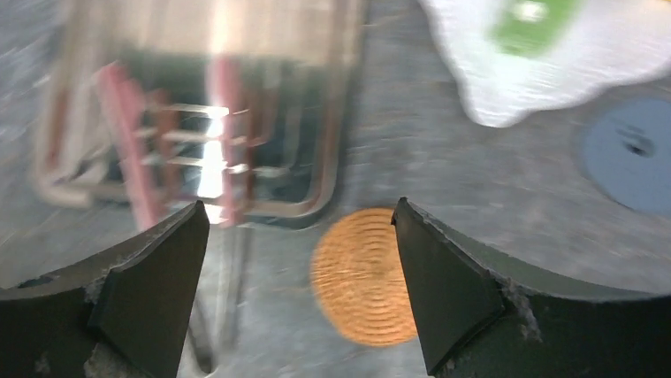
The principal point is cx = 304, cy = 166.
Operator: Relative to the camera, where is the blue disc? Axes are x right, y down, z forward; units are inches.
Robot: (9.5, -0.8, 11.0)
